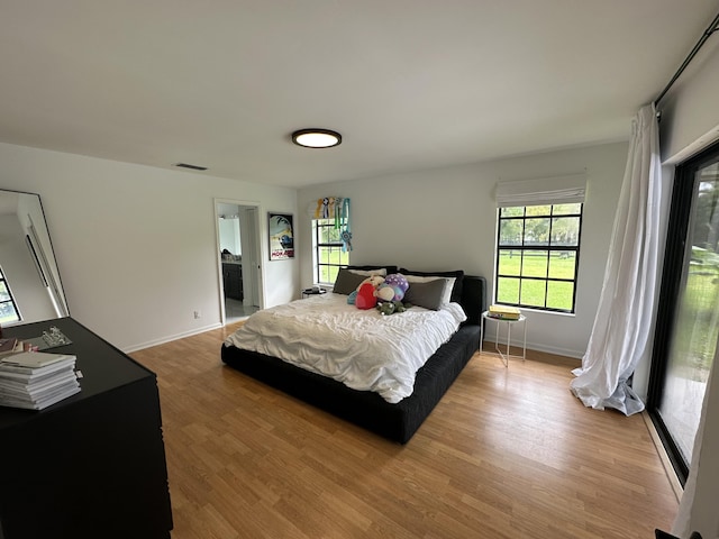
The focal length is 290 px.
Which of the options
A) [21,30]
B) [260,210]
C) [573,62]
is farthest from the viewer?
[260,210]

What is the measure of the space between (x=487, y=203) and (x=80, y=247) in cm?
469

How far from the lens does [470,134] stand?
2.61 meters

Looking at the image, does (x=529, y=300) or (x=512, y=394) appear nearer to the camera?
(x=512, y=394)

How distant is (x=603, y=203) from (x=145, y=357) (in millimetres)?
5336

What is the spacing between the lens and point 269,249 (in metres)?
5.09

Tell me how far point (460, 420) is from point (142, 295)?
3.87m

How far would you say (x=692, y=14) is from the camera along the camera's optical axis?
122cm

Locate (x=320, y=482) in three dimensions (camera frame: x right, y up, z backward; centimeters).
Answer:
(-23, -125, -169)

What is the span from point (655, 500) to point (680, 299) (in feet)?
4.38

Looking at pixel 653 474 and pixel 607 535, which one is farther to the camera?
pixel 653 474

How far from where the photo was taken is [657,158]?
2.06m

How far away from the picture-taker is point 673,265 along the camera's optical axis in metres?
2.11

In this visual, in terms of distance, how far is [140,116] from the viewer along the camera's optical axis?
2.15 metres

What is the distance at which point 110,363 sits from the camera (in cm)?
133

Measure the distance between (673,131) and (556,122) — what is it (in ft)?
2.34

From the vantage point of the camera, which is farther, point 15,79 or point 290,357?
point 290,357

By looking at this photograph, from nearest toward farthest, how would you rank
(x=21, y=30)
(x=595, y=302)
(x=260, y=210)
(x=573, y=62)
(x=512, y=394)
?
(x=21, y=30), (x=573, y=62), (x=512, y=394), (x=595, y=302), (x=260, y=210)

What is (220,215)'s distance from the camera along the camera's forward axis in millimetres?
6859

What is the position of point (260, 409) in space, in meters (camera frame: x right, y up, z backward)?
(-0.82, -1.16, -2.40)

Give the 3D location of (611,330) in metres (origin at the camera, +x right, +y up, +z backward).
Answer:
(1.97, -0.48, -2.26)

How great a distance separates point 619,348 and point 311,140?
3.00 m

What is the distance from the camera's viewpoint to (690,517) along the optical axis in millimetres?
1063
